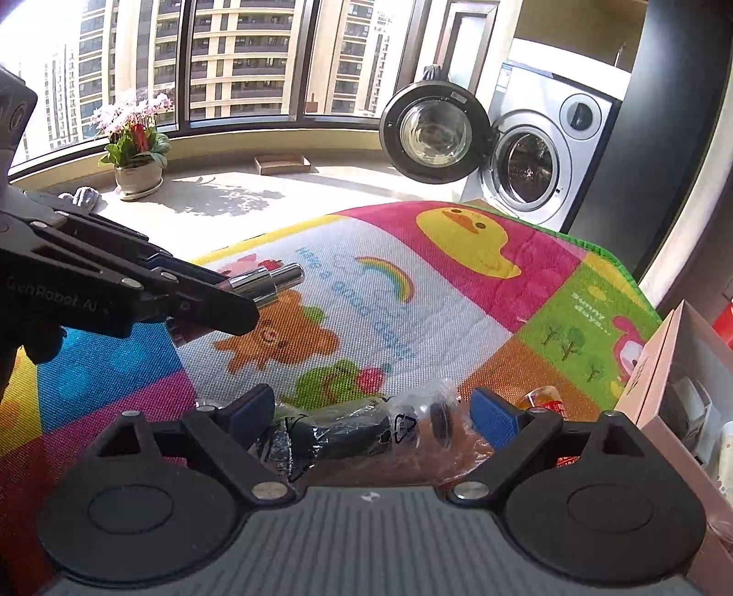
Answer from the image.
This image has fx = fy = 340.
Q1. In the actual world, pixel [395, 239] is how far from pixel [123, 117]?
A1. Approx. 162.1 cm.

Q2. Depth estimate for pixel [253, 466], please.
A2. Approx. 6.2 cm.

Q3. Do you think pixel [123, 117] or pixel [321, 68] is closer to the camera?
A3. Pixel [123, 117].

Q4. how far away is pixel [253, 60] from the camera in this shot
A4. Approx. 152.2 cm.

